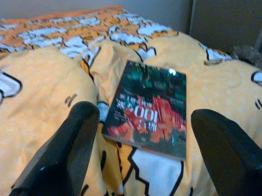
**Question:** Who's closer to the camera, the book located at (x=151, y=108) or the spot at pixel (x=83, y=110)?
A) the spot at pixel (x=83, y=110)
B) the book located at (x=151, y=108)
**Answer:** A) the spot at pixel (x=83, y=110)

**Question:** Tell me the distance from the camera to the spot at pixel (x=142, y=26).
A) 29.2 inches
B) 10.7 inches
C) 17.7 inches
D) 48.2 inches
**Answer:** A) 29.2 inches

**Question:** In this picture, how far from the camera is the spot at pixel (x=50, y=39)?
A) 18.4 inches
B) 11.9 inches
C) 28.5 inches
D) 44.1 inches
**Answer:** C) 28.5 inches

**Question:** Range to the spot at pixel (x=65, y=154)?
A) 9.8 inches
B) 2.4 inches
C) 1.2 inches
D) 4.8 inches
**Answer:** B) 2.4 inches

